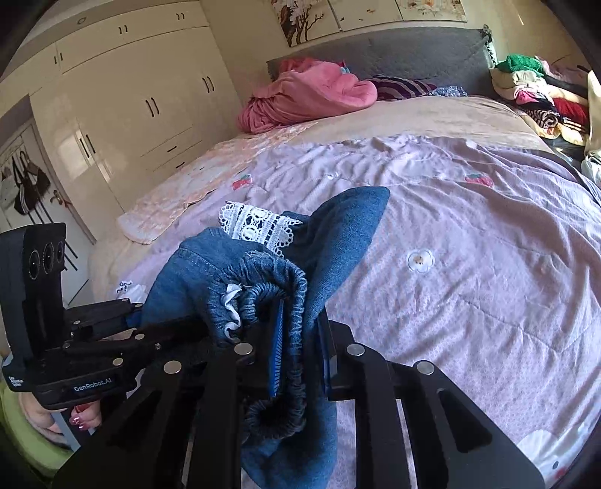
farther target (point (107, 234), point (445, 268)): point (107, 234)
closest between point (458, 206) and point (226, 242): point (226, 242)
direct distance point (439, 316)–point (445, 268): 0.062 m
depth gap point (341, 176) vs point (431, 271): 0.220 m
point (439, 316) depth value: 0.176 m
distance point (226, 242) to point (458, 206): 0.306 m
